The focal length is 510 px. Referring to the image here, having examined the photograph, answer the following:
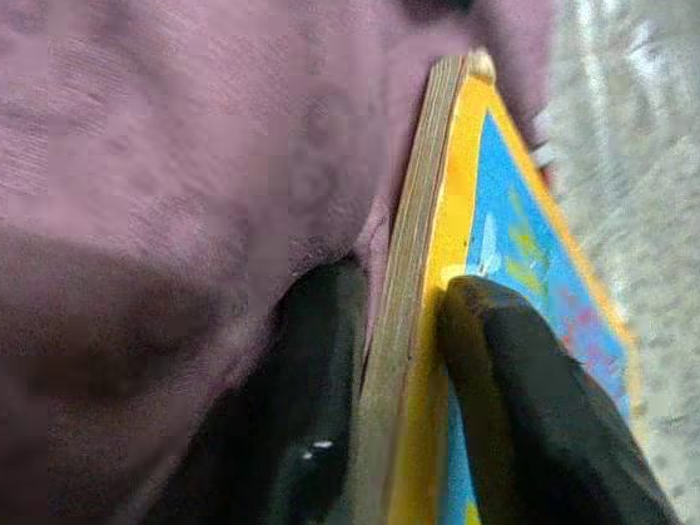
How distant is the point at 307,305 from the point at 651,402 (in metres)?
0.213

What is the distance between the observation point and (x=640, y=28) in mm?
397

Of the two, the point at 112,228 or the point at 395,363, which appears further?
the point at 395,363

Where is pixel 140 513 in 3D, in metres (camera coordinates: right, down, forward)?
(-0.026, 0.031, 0.065)

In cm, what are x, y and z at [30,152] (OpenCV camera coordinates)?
(-3.5, -1.2, 5.6)

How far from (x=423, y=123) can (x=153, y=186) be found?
88mm

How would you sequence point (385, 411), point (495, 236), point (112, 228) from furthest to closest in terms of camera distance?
point (495, 236), point (385, 411), point (112, 228)

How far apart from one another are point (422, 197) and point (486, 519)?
68mm

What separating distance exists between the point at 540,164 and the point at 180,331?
0.540 ft

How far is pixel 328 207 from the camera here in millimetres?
89

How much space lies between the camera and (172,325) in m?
0.061

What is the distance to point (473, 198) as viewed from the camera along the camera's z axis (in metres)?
0.132

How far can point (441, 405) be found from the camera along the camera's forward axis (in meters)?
0.099

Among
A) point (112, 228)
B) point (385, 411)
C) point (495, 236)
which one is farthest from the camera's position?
point (495, 236)

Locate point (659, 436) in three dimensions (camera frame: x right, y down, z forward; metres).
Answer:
(0.136, 0.077, 0.218)

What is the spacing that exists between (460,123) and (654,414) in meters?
0.175

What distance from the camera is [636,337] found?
9.19 inches

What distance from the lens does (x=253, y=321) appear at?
0.073 meters

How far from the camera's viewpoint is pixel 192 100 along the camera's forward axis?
0.202 ft

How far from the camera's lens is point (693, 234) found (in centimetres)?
32.3

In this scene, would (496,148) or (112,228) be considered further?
(496,148)

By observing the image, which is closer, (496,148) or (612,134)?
(496,148)
